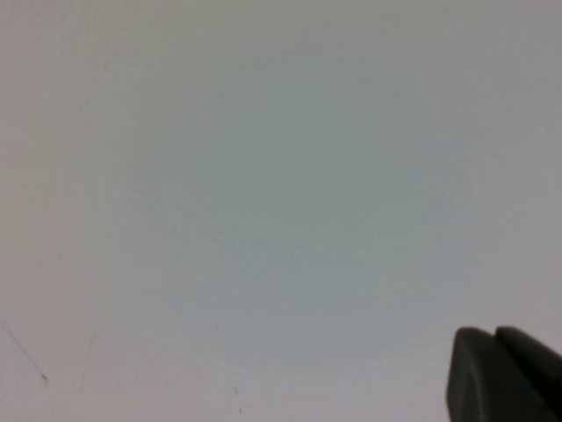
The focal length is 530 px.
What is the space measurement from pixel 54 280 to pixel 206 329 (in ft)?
0.538

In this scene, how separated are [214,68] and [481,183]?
27.1 centimetres

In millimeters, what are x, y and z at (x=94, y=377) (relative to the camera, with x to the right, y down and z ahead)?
(-190, 160, 552)

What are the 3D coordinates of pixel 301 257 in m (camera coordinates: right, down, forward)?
(0.022, 0.034, 0.521)

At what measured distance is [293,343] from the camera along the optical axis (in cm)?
53.0

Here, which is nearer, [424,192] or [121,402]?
[424,192]

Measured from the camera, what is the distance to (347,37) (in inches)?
19.18

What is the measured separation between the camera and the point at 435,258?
1.665 feet

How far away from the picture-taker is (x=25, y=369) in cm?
55.5

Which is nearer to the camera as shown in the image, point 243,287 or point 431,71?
point 431,71

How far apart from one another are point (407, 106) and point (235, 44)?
0.170 meters

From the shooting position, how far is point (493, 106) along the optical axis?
1.579ft

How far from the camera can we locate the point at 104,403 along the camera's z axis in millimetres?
554

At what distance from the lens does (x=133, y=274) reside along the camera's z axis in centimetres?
53.7

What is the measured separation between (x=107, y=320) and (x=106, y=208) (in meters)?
0.114

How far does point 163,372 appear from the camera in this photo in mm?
544

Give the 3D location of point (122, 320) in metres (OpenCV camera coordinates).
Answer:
(-0.159, 0.099, 0.543)

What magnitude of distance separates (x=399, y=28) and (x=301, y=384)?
0.350m

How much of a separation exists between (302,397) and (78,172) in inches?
12.47

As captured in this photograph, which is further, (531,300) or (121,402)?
(121,402)

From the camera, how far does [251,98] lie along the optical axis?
506mm
